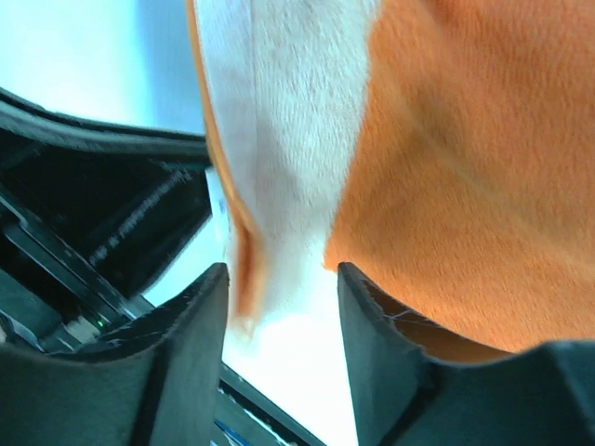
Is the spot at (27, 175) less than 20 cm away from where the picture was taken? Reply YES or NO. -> YES
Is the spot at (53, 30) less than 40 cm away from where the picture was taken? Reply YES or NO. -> YES
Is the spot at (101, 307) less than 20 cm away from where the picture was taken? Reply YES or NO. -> YES
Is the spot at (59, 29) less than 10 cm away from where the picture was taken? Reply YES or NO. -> NO
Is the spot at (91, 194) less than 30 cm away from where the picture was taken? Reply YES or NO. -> YES
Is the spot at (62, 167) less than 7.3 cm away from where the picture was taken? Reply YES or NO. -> NO
